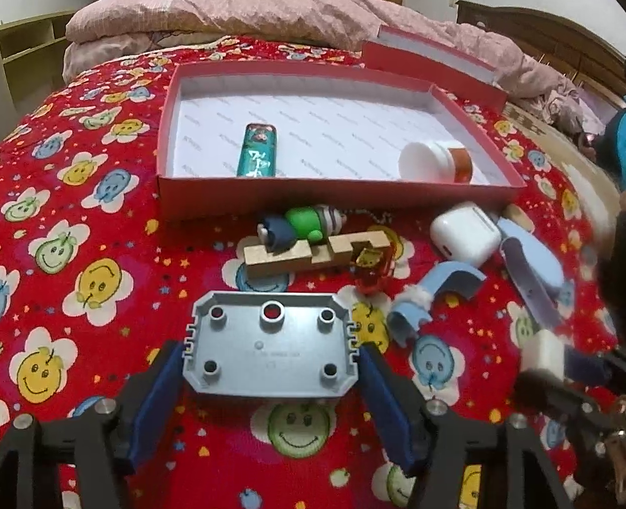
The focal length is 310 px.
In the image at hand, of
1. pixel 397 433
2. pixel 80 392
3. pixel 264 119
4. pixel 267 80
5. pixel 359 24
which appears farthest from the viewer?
pixel 359 24

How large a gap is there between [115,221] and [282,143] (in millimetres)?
129

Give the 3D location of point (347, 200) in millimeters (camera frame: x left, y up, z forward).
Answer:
(-20, 31, 175)

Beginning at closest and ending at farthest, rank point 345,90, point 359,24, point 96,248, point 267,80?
1. point 96,248
2. point 267,80
3. point 345,90
4. point 359,24

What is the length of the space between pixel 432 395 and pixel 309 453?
0.215ft

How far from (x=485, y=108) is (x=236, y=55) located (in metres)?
0.39

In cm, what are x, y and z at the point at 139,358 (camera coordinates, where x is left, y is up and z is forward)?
(7.6, -4.7, 11.4)

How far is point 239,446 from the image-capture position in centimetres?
10.2

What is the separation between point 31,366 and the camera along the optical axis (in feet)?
0.30

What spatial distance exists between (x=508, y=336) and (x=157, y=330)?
0.662 ft

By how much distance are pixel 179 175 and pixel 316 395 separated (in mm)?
154

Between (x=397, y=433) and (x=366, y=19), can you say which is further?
(x=366, y=19)

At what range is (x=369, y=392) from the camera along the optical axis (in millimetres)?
101

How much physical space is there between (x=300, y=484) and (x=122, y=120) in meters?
0.29

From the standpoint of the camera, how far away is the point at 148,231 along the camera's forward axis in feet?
0.50

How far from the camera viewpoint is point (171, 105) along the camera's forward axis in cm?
19.2

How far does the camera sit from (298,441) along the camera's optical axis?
4.26 inches

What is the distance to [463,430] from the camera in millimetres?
66

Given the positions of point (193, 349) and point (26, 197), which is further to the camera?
point (26, 197)

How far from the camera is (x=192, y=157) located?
7.45 inches

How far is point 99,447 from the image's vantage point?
0.05 meters

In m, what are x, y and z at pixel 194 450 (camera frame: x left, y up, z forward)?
(0.045, -0.078, 0.096)
